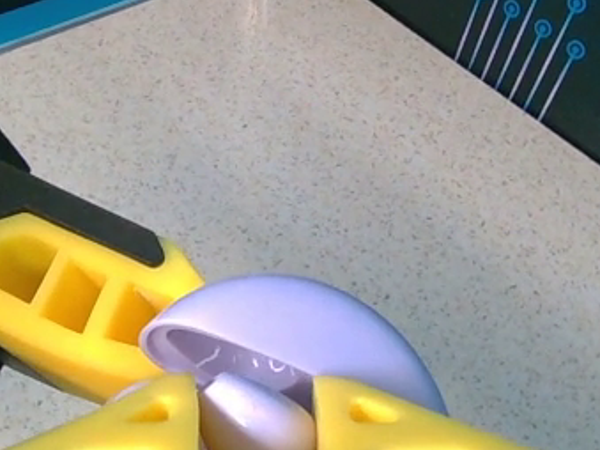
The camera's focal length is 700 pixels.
Estimate the camera's range to the purple earbud at column 266, row 442. Give it in cm. Digits only.
8.5
At what distance from the camera does pixel column 561, row 55 appear? Give it in cm. Digits only.
64.7
What is the depth value of the lid at column 301, row 335? Give it in cm. Digits only.
9.5
distance from the purple earbud at column 266, row 442 to the lid at column 301, row 335? Give it in cm. Digits only.
1.5
Pixel column 476, row 45 — depth? Give it in cm. Digits only.
71.6
Depth of pixel column 66, row 256 from the viewer? Give it in cm. Digits only.
11.6
How far away does pixel column 6, row 431 sit from the point where this was shot? Give it in cm. Digits only.
44.9
Compared with pixel column 144, row 364, is pixel column 384, row 6 closer to the camera? Write 1 for yes and 0 for no.
0
